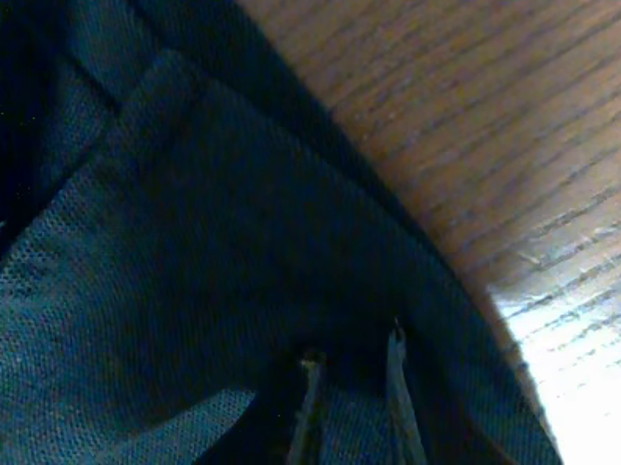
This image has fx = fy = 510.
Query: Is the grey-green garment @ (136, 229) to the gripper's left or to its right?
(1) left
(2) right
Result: (1) left
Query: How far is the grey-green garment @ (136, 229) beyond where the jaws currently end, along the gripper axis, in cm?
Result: 0.9 centimeters
